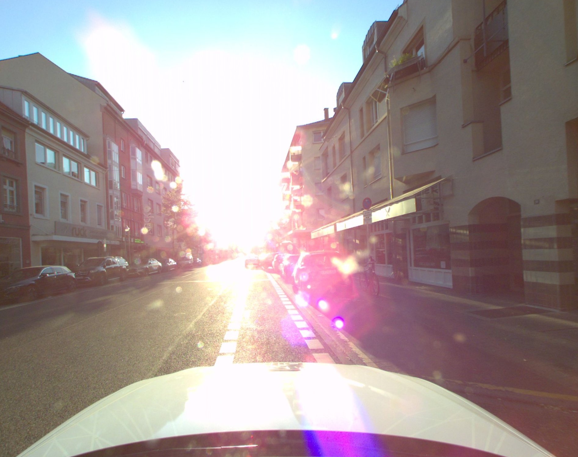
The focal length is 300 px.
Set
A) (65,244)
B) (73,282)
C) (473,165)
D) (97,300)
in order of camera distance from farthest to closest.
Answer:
1. (65,244)
2. (73,282)
3. (97,300)
4. (473,165)

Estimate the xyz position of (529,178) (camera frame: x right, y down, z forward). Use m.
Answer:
(5.42, -1.09, 7.13)

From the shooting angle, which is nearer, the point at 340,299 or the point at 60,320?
the point at 60,320

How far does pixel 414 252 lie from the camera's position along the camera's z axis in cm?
1254

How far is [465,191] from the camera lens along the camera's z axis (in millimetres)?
9150

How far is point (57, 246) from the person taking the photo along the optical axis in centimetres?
1911

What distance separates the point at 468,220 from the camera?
29.8 feet

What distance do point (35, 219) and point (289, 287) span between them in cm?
1701

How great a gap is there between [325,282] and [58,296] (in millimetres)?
12794

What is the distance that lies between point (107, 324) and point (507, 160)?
10.3 meters

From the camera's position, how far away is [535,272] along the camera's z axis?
6948 millimetres

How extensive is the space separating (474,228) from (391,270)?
19.0 ft

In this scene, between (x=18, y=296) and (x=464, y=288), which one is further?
(x=18, y=296)

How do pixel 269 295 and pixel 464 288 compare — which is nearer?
pixel 464 288

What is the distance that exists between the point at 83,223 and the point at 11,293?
14186mm

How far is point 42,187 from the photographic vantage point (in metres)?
18.9

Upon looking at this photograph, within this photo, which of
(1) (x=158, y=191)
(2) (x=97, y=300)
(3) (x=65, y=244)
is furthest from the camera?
(1) (x=158, y=191)

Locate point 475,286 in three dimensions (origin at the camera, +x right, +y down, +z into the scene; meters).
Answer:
(5.44, 1.70, 8.90)

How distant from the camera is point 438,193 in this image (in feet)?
33.4

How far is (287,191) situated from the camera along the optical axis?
48.7 metres

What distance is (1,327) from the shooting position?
6655 mm

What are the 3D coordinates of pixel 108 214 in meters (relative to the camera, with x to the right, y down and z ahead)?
(-17.01, -1.30, 27.17)

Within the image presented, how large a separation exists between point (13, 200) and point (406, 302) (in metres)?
21.6
